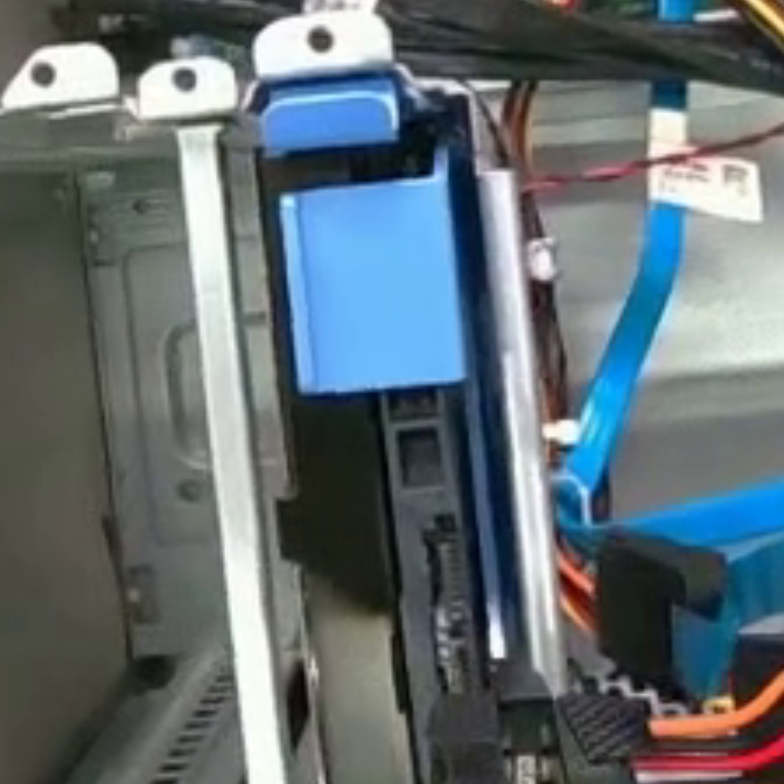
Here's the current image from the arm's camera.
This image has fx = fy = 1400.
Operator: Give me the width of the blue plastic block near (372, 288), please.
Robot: ~22 mm
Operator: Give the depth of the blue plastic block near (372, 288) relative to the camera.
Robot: ~177 mm
